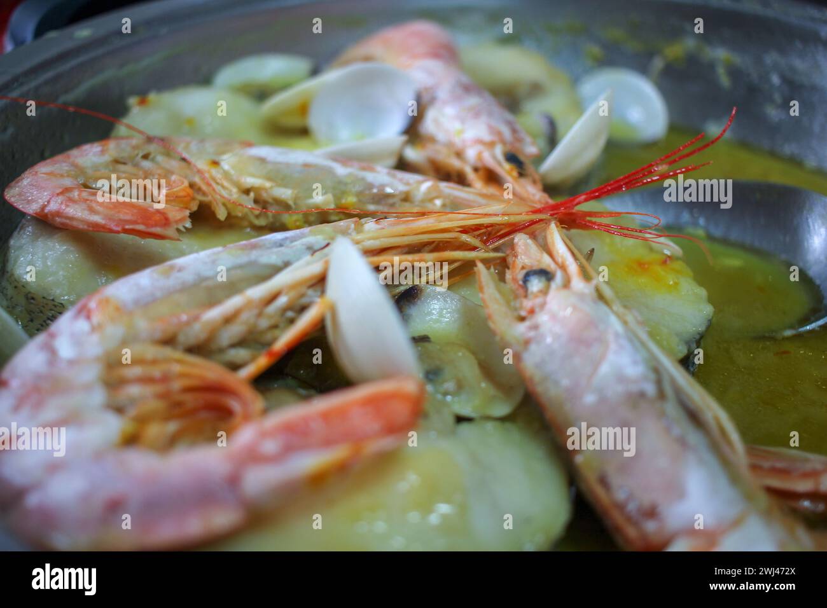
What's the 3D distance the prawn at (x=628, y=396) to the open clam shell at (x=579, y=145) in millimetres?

97

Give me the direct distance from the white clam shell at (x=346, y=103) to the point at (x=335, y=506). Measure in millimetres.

141

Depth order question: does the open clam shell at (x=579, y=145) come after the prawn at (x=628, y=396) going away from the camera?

yes

